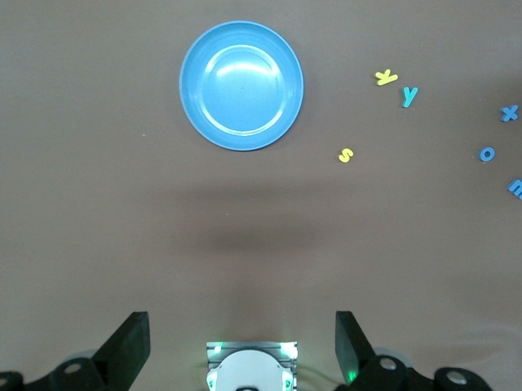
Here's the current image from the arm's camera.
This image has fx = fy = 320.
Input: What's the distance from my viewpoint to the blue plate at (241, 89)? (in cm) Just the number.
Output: 52.0
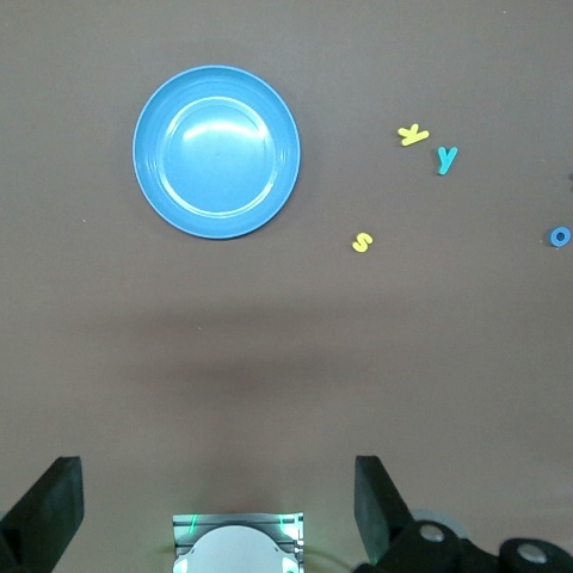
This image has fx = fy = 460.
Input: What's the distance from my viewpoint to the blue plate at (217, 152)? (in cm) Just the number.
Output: 56.0
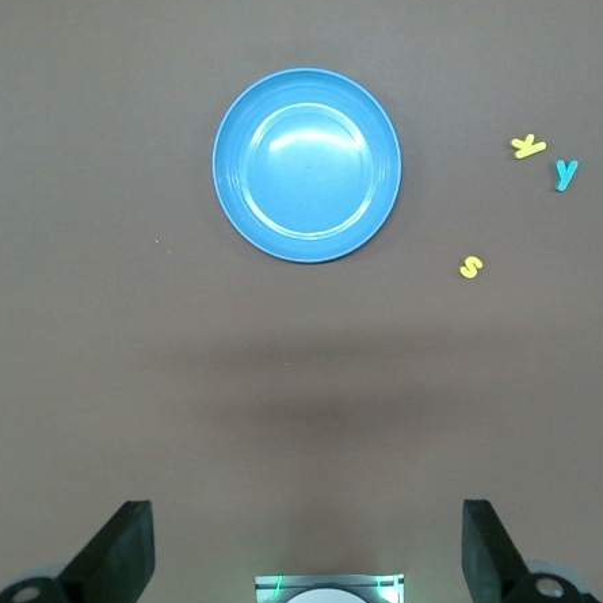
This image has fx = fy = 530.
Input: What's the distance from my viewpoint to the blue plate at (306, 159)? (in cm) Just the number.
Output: 56.3
